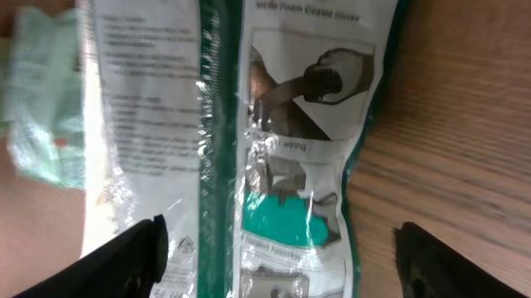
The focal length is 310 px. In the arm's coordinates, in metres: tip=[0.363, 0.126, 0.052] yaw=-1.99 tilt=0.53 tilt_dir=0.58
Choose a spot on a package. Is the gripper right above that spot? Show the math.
Package: at (43, 108)
Spot straight below the gripper: (308, 202)
Offset right in the image ≈ -0.166 m
Offset up in the image ≈ 0.031 m
Image right, in the arm's axes = (cos(yaw), sin(yaw)) = (cos(-1.99), sin(-1.99)) = (-0.407, -0.913)
Image up, in the arm's axes = (-sin(yaw), cos(yaw)) = (0.913, -0.407)
Move = offset right × image right + offset up × image up = -0.166 × (-0.407, -0.913) + 0.031 × (0.913, -0.407) = (0.096, 0.139) m
Target = tip + move = (0.363, 0.126) + (0.096, 0.139) = (0.459, 0.265) m
Distance to move = √(0.096² + 0.139²) = 0.169 m
Lined up (within 0.02 m)? 0.169 ≥ 0.02, so no
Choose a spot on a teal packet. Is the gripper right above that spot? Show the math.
Teal packet: at (302, 14)
Spot straight below the gripper: (308, 202)
Offset right in the image ≈ -0.005 m
Offset up in the image ≈ 0.072 m
Image right, in the arm's axes = (cos(yaw), sin(yaw)) = (cos(-1.99), sin(-1.99)) = (-0.407, -0.913)
Image up, in the arm's axes = (-sin(yaw), cos(yaw)) = (0.913, -0.407)
Move = offset right × image right + offset up × image up = -0.005 × (-0.407, -0.913) + 0.072 × (0.913, -0.407) = (0.068, -0.025) m
Target = tip + move = (0.363, 0.126) + (0.068, -0.025) = (0.431, 0.101) m
Distance to move = √(0.068² + (-0.025)²) = 0.072 m
Lined up (within 0.02 m)? 0.072 ≥ 0.02, so no
